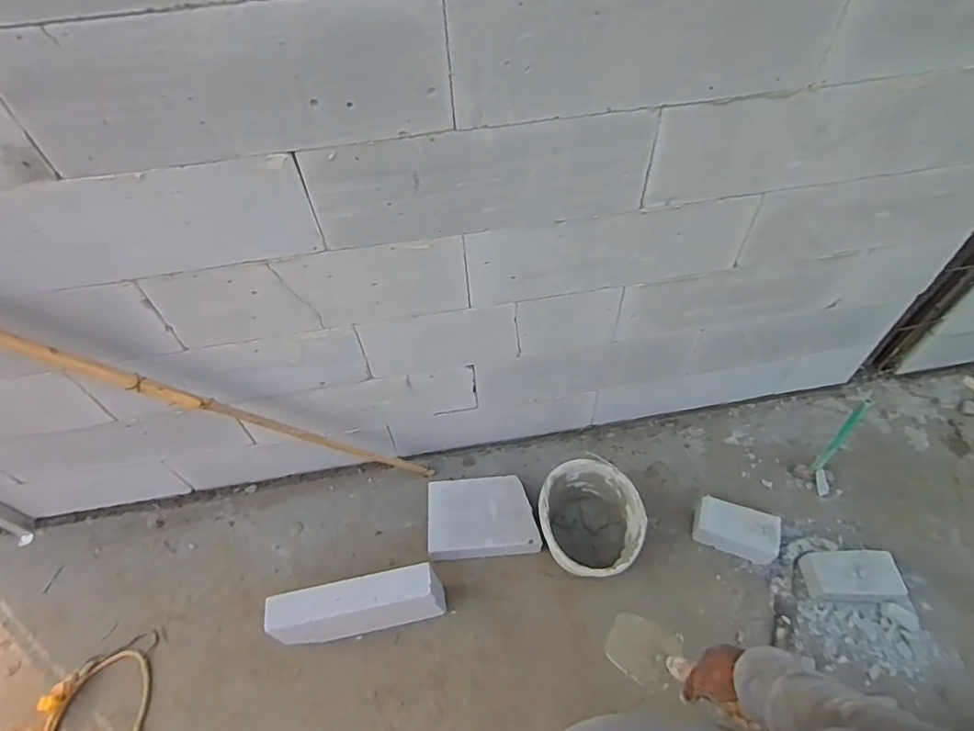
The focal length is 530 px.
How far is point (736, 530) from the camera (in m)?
1.372
